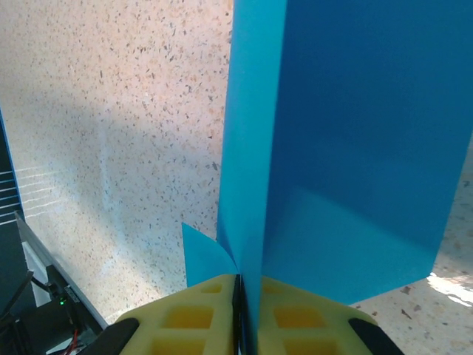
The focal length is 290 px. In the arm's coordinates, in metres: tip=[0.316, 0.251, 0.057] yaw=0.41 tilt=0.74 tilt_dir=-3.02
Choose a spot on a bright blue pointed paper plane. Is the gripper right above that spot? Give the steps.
Bright blue pointed paper plane: at (349, 115)
Spot straight below the gripper: (295, 249)
Error right in the image ≈ 0.016 m
Error up in the image ≈ 0.053 m
Image right, in the arm's axes = (cos(yaw), sin(yaw)) = (cos(0.41), sin(0.41)) = (0.917, 0.399)
Image up, in the arm's axes = (-sin(yaw), cos(yaw)) = (-0.399, 0.917)
Move = error right × image right + error up × image up = 0.016 × (0.917, 0.399) + 0.053 × (-0.399, 0.917) = (-0.006, 0.055) m
Goal = tip + move = (0.316, 0.251) + (-0.006, 0.055) = (0.310, 0.306) m
Distance to move = √((-0.006)² + 0.055²) = 0.055 m
Lined up (within 0.02 m)? 0.055 ≥ 0.02, so no
